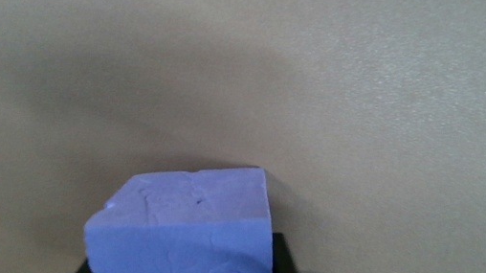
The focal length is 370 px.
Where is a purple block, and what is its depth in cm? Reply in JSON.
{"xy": [179, 244], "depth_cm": 11.4}
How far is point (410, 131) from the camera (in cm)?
15.6
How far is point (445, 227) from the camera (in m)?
0.16
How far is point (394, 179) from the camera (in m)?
0.16
